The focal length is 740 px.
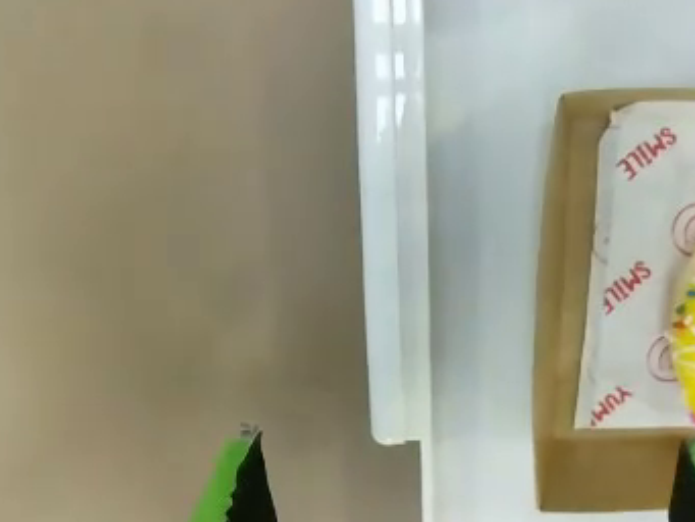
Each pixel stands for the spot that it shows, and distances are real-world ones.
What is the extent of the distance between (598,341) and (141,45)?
17.7 cm

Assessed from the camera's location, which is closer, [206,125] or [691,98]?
[691,98]

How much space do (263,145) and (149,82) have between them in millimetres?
44

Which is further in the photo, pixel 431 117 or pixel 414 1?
pixel 431 117

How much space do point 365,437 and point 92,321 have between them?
0.107 m

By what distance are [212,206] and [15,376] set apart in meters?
0.111

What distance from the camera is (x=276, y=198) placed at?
23.6 centimetres

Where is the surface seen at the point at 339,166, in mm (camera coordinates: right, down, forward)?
(-3, -30, 231)

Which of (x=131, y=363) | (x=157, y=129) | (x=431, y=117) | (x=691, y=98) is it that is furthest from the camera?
(x=131, y=363)

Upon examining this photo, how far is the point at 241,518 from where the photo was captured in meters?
0.134

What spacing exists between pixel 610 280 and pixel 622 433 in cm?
5.8

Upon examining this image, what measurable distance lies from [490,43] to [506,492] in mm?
154

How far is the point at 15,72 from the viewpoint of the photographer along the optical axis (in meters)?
0.234

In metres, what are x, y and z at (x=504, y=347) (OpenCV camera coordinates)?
(0.051, 0.028, 0.235)

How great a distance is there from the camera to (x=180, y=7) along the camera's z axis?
8.73 inches

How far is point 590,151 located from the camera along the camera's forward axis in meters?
0.206

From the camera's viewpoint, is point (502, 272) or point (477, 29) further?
point (502, 272)

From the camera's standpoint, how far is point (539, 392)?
22.2 cm

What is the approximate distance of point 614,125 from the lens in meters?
0.207

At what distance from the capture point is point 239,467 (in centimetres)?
13.9

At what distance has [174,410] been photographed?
0.264 m

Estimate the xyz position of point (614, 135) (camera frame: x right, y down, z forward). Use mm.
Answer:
(80, -38, 209)

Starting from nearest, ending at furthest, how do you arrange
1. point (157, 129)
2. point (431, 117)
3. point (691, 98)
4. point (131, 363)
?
point (691, 98)
point (431, 117)
point (157, 129)
point (131, 363)
